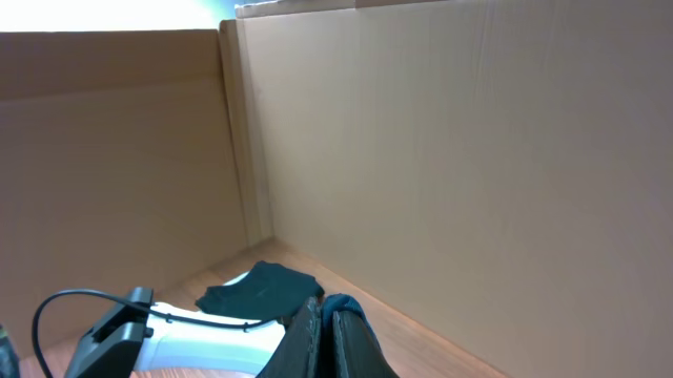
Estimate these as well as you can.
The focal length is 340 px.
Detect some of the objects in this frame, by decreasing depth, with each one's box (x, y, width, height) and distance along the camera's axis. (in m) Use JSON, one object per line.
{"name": "cardboard panel", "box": [220, 20, 52, 226], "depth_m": 1.164}
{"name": "cardboard panel", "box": [0, 30, 247, 327], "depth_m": 0.902}
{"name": "cardboard panel", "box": [0, 30, 220, 71], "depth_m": 0.713}
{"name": "cardboard panel", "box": [242, 0, 431, 378], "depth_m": 0.599}

